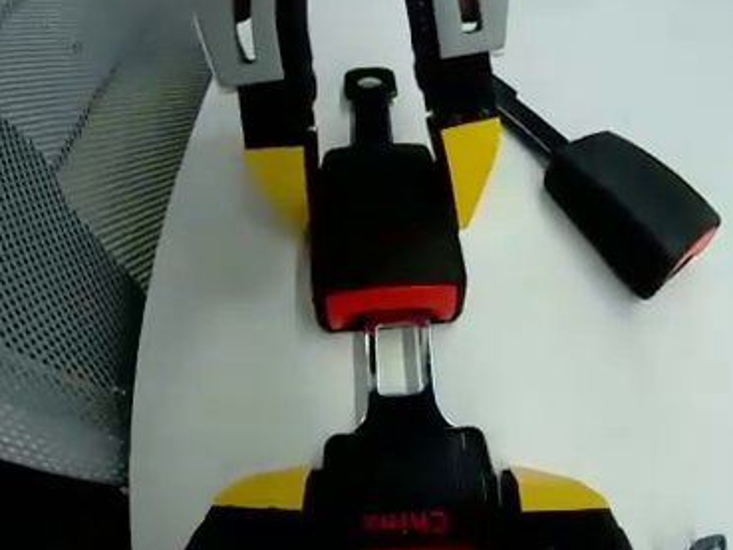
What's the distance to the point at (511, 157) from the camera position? Approx. 20.0 centimeters.
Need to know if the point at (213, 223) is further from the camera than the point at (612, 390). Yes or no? Yes.
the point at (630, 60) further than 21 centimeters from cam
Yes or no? Yes.
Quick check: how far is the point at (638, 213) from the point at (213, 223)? Approx. 18.1 centimeters.
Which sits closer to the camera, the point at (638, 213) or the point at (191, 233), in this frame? The point at (638, 213).
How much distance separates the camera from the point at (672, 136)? Approx. 21.7 centimeters.
